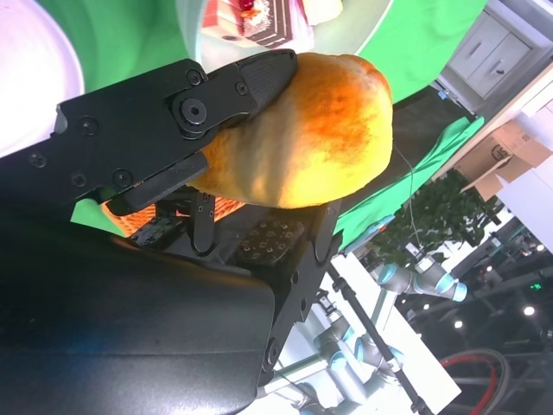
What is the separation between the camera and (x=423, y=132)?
1179 millimetres

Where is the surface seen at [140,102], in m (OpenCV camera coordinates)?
(-0.030, -0.022, 0.071)

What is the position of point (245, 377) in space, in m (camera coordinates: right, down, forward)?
(-0.007, 0.037, 0.072)

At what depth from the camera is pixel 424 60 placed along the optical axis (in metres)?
0.696

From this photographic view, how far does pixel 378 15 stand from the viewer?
31.0cm

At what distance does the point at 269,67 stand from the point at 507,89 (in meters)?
2.385

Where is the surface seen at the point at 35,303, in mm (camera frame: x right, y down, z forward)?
(-36, 14, 49)

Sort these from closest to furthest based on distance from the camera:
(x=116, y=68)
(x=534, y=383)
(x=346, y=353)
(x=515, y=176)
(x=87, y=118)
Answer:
(x=87, y=118) → (x=116, y=68) → (x=346, y=353) → (x=515, y=176) → (x=534, y=383)

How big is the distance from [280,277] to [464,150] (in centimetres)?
242.1

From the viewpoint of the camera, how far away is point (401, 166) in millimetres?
1124

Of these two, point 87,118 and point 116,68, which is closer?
point 87,118

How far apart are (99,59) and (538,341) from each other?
6326 millimetres

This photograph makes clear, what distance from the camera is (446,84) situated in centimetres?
210.3

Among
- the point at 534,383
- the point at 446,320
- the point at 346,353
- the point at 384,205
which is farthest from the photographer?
the point at 446,320

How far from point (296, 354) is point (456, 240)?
374.6cm

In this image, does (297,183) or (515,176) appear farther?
(515,176)

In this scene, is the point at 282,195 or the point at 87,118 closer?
the point at 87,118

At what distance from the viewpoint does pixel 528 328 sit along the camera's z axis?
5171mm

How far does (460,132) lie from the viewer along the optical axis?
121.5 cm

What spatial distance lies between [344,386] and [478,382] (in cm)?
482.0

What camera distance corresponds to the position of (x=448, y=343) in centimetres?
626.4

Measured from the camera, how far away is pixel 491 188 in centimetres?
236.0

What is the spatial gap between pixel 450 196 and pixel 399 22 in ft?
15.044
